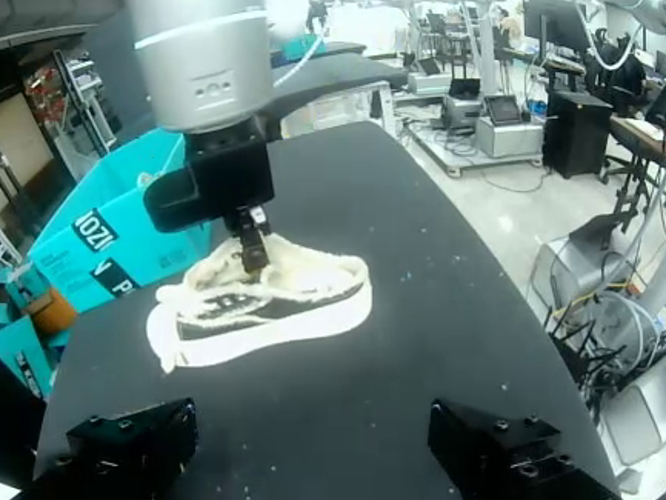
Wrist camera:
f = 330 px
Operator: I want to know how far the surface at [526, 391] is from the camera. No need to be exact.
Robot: around 24 centimeters
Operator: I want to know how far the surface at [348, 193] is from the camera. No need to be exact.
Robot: around 54 centimeters
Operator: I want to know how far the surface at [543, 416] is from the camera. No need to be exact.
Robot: around 22 centimeters
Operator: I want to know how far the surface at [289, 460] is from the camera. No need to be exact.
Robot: around 24 centimeters
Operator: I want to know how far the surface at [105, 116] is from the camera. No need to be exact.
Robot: around 288 centimeters
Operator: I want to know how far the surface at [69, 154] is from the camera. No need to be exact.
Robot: around 283 centimeters
